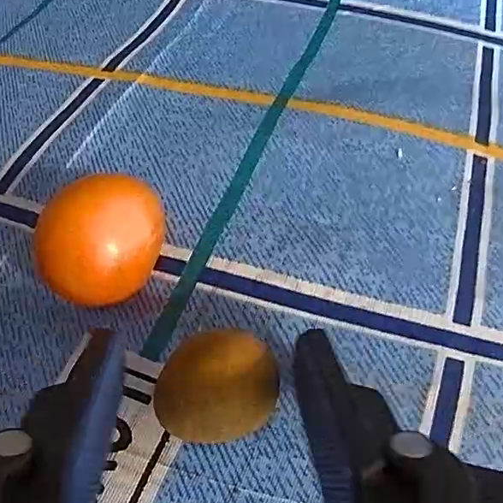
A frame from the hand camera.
Would the gripper, opening to 45 mm, be too small for the kiwi? Write 1 for yes and 0 for no.
0
To get the kiwi over to the orange located at [98, 239], would it have to go right or left in the image?
left
Is the orange located at [98, 239] narrow enough to go between the gripper's fingers at their full opening of 20 mm? Write 1 for yes and 0 for no.
0
The orange located at [98, 239] doesn't move. Which direction in the frame, up or down, does the kiwi have to travel to reach it?
up
